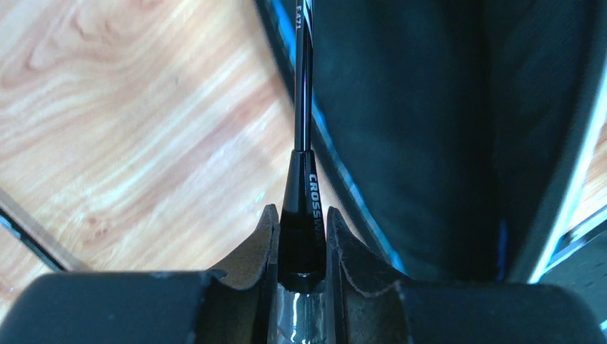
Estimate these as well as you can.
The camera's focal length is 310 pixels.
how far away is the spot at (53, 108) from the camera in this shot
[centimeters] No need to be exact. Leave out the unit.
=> 20
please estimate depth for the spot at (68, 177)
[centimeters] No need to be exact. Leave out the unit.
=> 22
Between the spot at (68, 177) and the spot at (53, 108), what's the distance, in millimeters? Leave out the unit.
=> 48
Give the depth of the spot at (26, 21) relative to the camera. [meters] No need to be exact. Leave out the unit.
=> 0.19
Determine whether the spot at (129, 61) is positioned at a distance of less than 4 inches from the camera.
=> No.
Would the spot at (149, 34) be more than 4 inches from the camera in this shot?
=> Yes.
